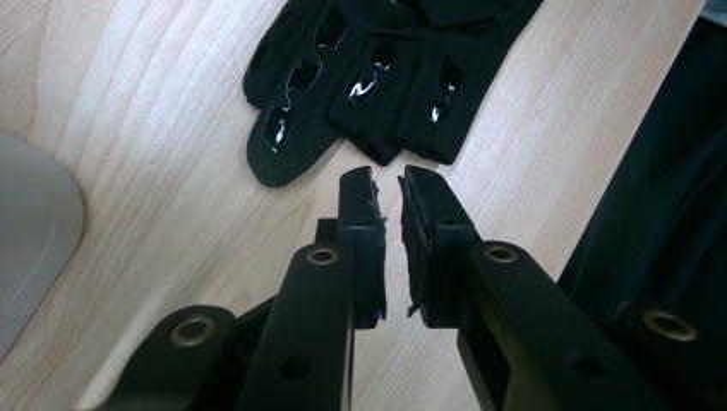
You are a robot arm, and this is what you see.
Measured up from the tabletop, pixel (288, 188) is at 0 centimeters.
